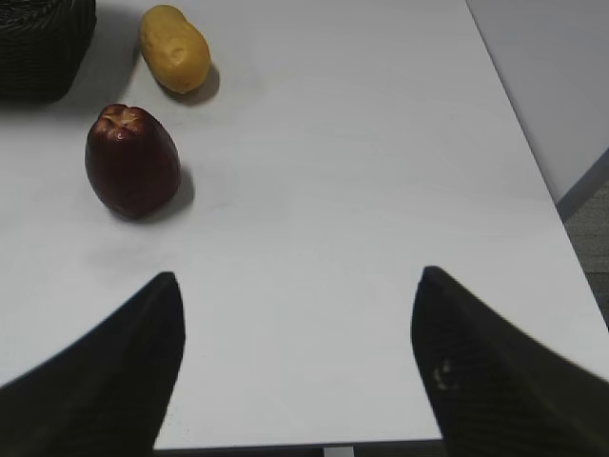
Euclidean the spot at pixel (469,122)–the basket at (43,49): 15.9 inches
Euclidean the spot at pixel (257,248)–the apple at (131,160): 4.5 inches
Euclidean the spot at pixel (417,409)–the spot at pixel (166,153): 10.0 inches
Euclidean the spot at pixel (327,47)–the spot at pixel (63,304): 14.9 inches
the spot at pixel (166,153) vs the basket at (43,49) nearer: The spot at pixel (166,153)
